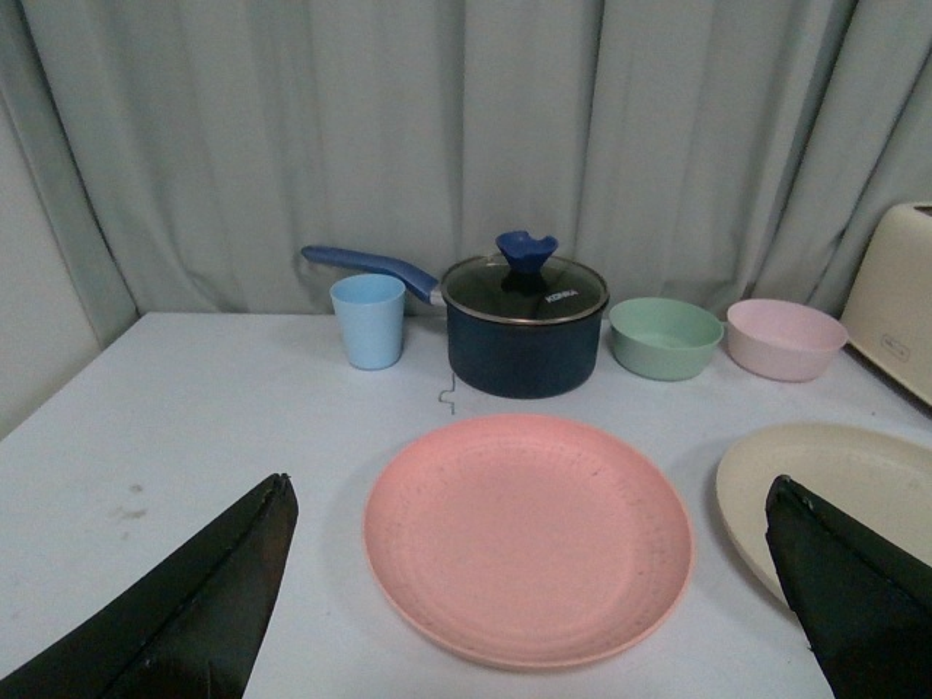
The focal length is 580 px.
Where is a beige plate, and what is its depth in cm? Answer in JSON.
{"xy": [871, 474], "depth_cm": 47.3}
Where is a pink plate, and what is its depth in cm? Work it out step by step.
Location: (529, 539)
Edges: (366, 542), (692, 542)
Apparent size = 692 − 366 = 326 px
Physical size ≈ 22.1 cm
Distance from the camera = focal length × physical size ÷ apparent size = 580 × 22.1 ÷ 326 = 39.3 cm
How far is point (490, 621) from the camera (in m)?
0.369
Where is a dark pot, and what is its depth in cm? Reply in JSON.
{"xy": [548, 306], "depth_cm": 55.5}
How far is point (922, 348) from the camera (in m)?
0.551
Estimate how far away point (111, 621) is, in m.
0.066
